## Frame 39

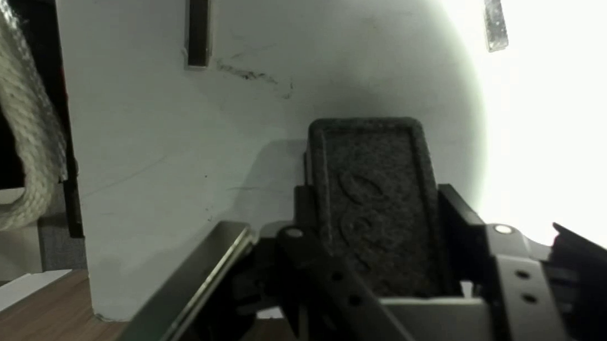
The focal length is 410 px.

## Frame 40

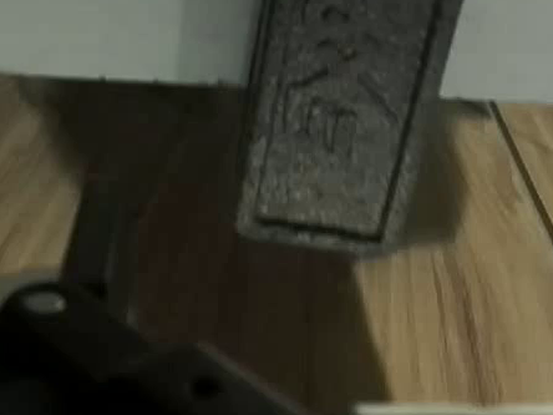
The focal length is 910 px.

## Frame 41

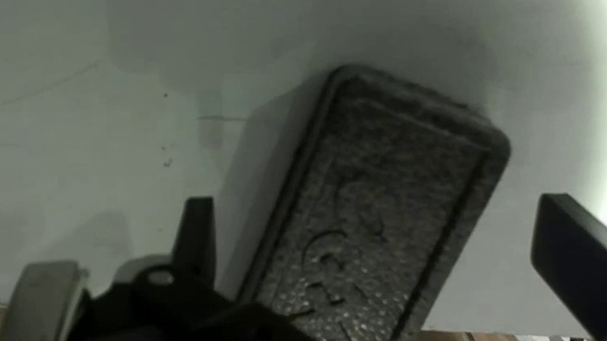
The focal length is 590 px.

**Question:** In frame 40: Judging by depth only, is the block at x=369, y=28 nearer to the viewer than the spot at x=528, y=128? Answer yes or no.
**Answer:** Yes

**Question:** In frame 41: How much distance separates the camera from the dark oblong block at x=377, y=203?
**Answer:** 18.0 centimetres.

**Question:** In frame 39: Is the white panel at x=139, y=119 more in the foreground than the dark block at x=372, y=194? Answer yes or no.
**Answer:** No

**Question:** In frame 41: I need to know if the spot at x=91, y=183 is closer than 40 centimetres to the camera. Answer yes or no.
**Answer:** Yes

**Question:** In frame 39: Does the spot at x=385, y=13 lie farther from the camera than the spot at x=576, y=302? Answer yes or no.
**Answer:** Yes

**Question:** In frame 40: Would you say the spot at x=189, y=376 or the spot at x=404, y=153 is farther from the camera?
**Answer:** The spot at x=404, y=153, it's more distant.

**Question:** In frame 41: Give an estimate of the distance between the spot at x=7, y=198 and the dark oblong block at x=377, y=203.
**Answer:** They're about 13.0 centimetres apart.

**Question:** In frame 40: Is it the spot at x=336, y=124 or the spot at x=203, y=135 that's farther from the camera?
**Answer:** the spot at x=203, y=135

